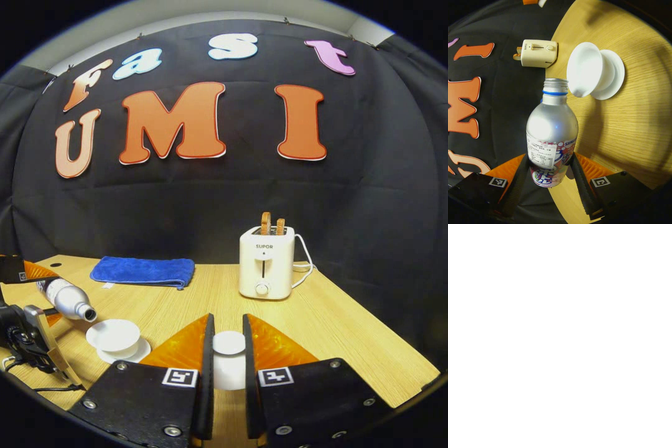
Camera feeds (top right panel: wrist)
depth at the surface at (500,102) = 46.7 cm.
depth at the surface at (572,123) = 9.6 cm.
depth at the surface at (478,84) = 39.7 cm.
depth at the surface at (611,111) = 14.3 cm.
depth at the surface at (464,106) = 36.0 cm.
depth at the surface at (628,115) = 11.1 cm.
